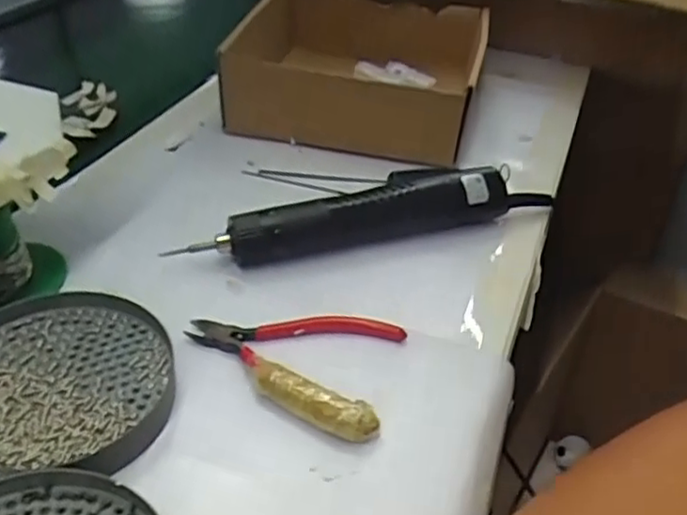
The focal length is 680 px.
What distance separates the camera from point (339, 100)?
562 millimetres

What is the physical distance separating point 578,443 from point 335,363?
995 millimetres

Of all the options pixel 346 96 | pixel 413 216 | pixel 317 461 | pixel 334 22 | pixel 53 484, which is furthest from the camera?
pixel 334 22

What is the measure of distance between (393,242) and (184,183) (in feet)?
0.560

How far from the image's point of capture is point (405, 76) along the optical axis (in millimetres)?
656

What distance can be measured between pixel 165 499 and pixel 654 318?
1.107 meters

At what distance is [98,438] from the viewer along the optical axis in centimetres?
31.4

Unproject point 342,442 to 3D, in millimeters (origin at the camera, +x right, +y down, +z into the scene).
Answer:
(0, 91, 335)

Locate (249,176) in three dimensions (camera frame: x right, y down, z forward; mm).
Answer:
(-73, -63, 528)

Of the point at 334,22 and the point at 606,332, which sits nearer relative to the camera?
the point at 334,22

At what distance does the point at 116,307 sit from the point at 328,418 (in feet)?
0.453

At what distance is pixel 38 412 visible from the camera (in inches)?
12.77

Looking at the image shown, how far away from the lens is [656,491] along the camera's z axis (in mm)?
283

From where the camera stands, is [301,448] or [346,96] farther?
[346,96]

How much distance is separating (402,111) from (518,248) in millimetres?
157

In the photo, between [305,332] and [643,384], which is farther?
[643,384]

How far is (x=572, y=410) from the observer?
1342mm

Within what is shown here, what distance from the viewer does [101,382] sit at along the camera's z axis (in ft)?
1.124

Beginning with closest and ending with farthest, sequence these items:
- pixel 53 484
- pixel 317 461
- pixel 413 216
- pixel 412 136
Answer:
pixel 53 484, pixel 317 461, pixel 413 216, pixel 412 136

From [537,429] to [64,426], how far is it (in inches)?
46.38

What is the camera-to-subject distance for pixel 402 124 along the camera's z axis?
592mm

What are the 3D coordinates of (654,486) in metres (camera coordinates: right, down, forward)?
(0.130, 0.095, 0.284)

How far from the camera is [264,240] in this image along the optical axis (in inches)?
16.83
